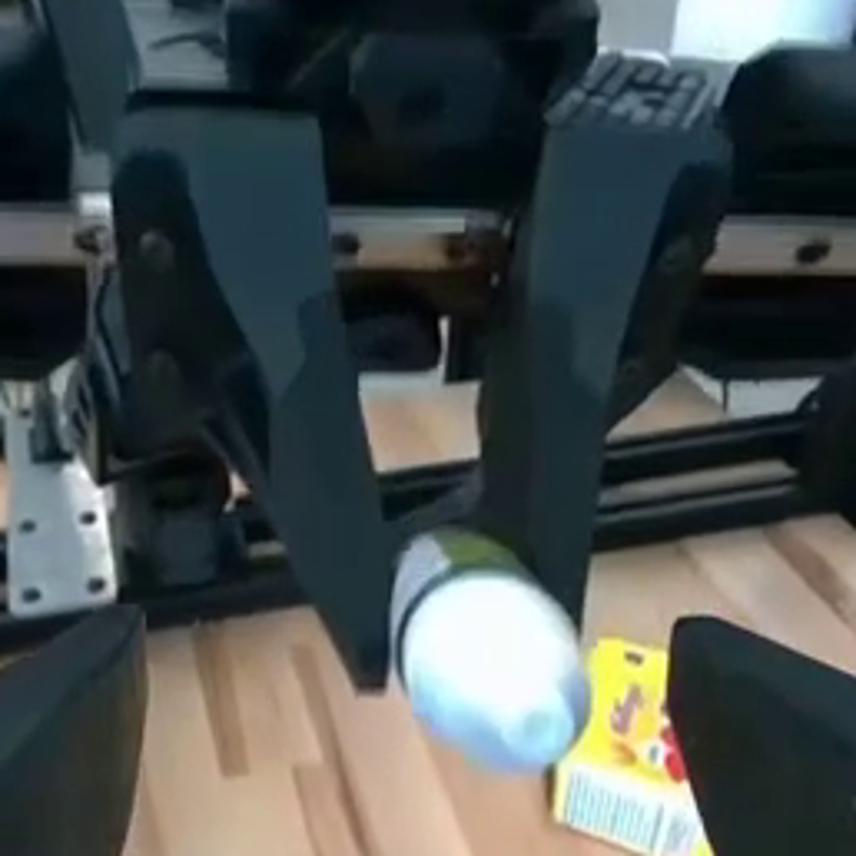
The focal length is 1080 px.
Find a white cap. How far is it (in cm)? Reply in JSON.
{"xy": [492, 658], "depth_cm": 9.8}
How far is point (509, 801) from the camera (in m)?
0.434
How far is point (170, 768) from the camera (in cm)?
44.9
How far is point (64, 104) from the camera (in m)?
0.158
